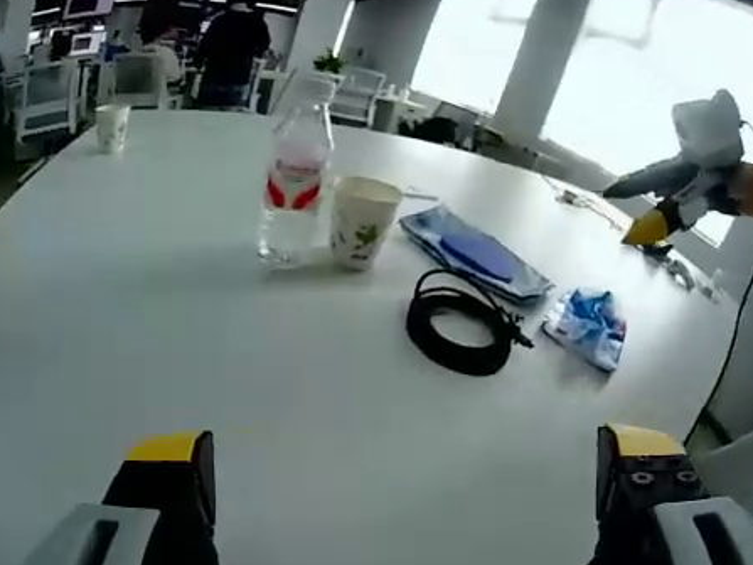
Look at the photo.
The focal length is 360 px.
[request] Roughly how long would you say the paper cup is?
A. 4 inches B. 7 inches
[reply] A.
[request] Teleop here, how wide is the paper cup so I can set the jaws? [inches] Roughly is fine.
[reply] 2 inches
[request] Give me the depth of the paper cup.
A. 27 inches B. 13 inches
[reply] B.
